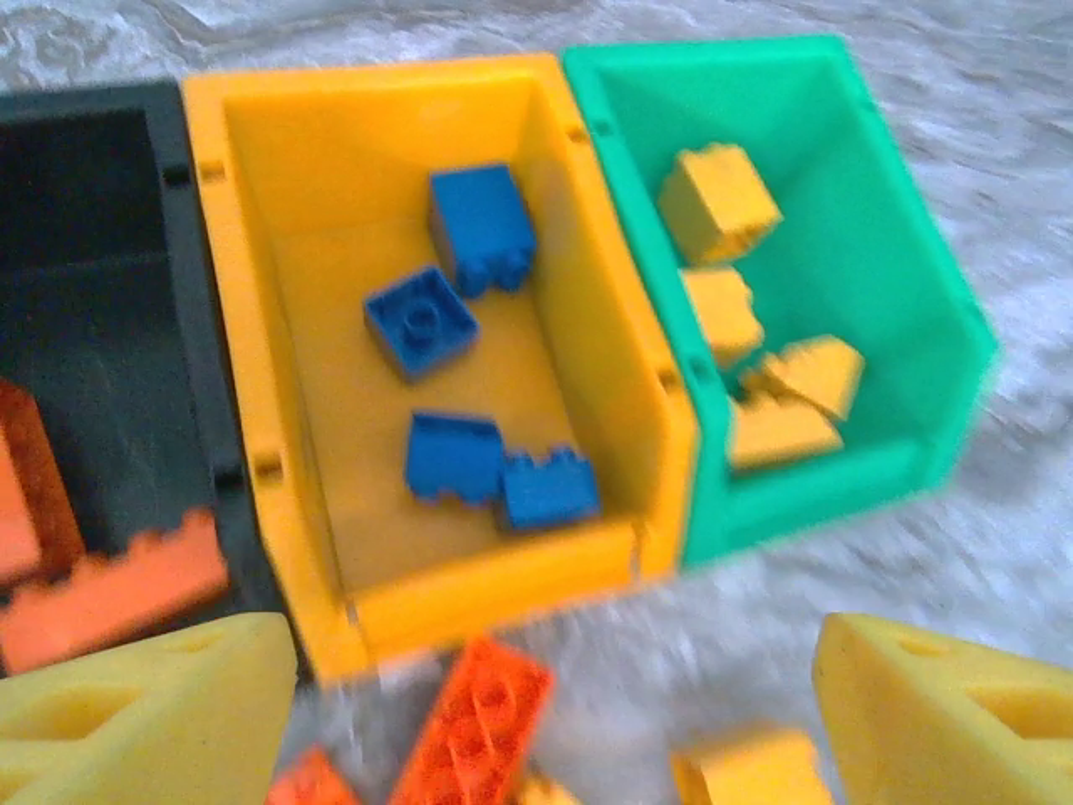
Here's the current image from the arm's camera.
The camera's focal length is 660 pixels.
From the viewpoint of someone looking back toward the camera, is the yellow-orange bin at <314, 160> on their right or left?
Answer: right
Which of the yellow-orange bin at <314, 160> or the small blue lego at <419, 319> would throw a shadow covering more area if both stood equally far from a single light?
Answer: the yellow-orange bin
